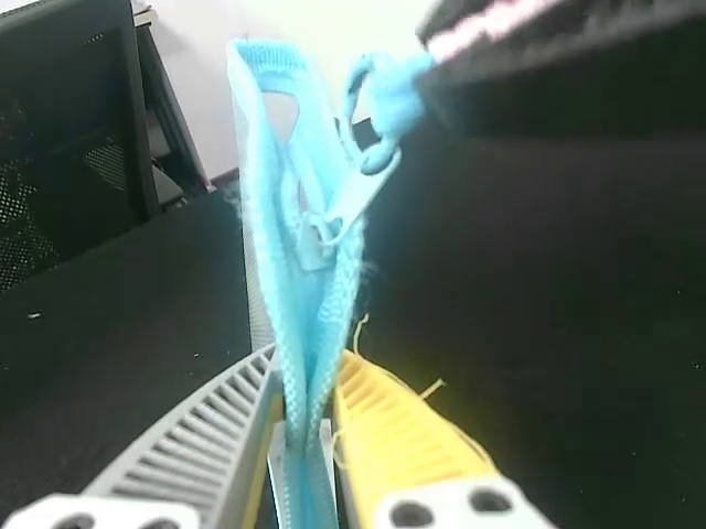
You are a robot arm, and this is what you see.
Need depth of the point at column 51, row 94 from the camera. 49.9 cm
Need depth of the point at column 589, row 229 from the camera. 38.1 cm
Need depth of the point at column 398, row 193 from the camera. 46.0 cm
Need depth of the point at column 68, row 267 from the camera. 46.6 cm
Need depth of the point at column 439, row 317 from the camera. 34.4 cm
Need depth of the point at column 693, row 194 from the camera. 38.8 cm
